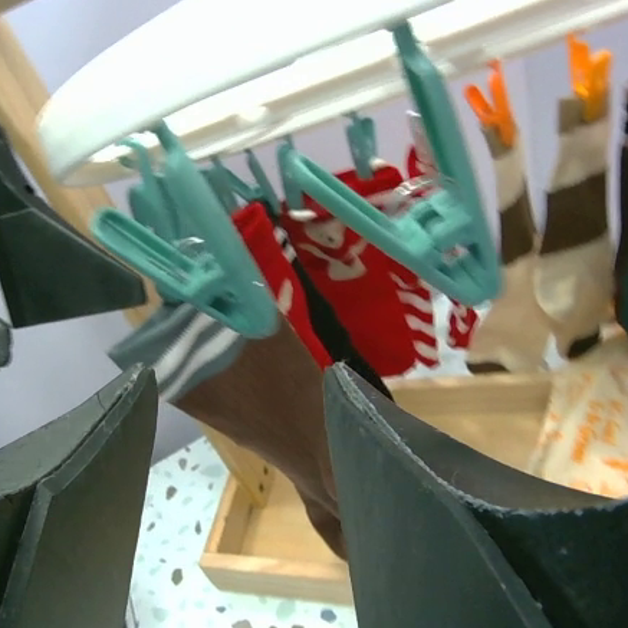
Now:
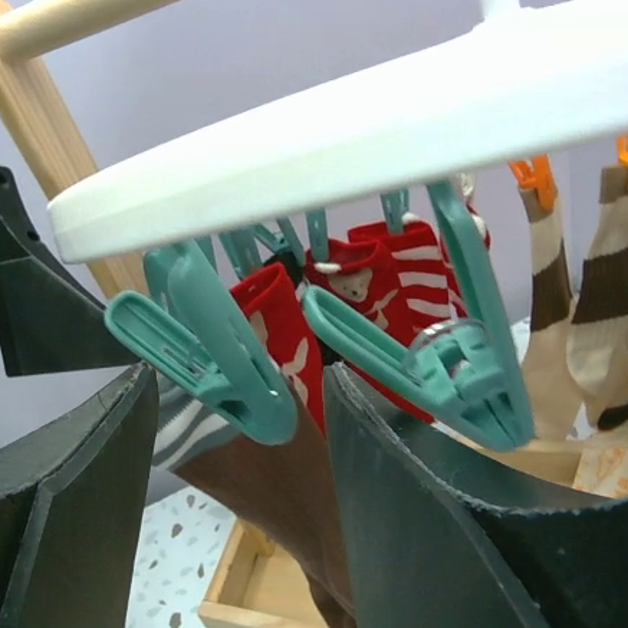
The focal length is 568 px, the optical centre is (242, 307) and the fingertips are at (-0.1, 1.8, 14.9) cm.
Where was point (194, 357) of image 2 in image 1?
[180, 268]
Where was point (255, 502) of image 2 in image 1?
[251, 427]
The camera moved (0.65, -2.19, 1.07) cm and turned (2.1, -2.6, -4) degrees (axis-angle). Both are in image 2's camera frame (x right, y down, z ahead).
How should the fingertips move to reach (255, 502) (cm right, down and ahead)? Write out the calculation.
Same point in image 1: (251, 427)
Lens distortion: small
With the camera's turn undone = (251, 427) rotated by (-2.1, 2.6, 4) degrees = (268, 450)
Parallax in y = 450 - 502 = -52 px
Pixels from centre = 450 - 307 = 143 px
Depth = (focal length * move down - pixels from centre * move ahead) / parallax = (568 * (-2.19) - 143 * 1.07) / (-52) = (-1243.92 - 153.01) / (-52) = -1396.93 / (-52) = 26.9 cm
Right of the camera = (x - centre x) * depth / focal length = (255 - 242) * 26.9 / 568 = 0.6 cm
Down from the camera = (y - centre y) * depth / focal length = (502 - 307) * 26.9 / 568 = 9.2 cm
From the fingertips = (right, down, depth) - fingertips = (0.6, 9.2, 26.9) - (-0.1, 1.8, 14.9) = (0.7, 7.4, 12.0) cm
Would the fingertips close on that exact spot? no
